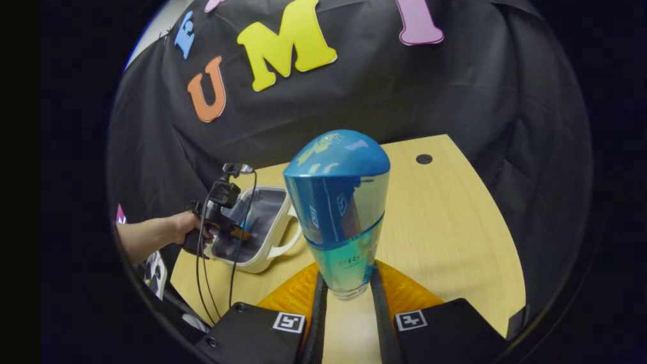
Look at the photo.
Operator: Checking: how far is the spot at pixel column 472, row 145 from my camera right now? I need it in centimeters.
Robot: The distance between the lens and the spot at pixel column 472, row 145 is 68.2 centimeters.
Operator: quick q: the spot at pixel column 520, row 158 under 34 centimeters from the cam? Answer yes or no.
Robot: no
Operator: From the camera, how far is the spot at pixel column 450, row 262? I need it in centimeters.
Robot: From the lens, the spot at pixel column 450, row 262 is about 30.9 centimeters away.
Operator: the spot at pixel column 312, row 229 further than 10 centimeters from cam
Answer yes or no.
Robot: no
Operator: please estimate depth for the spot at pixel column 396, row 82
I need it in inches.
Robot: In camera coordinates, the spot at pixel column 396, row 82 has a depth of 21.6 inches.
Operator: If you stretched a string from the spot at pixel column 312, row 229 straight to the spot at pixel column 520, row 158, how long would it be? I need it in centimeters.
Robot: The straight-line distance between the spot at pixel column 312, row 229 and the spot at pixel column 520, row 158 is 111.5 centimeters.
